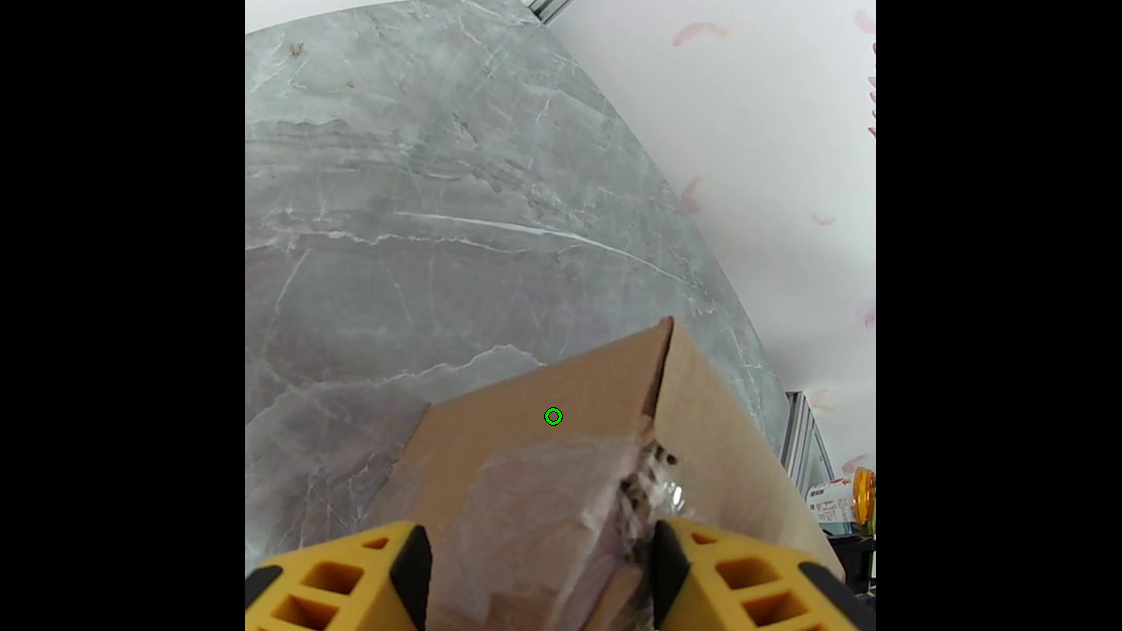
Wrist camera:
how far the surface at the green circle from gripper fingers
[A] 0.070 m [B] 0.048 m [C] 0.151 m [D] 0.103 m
B

